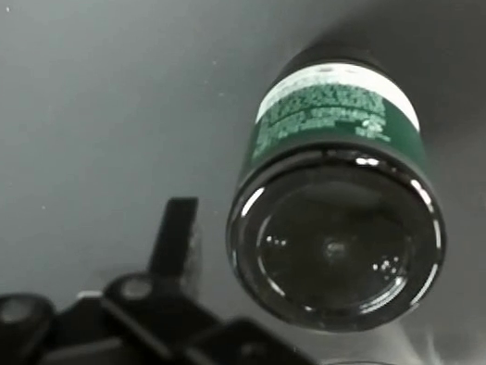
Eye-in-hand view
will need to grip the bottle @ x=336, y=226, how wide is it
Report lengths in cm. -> 5.7
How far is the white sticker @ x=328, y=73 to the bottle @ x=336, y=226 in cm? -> 6.3
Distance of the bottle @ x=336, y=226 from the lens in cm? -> 18.6
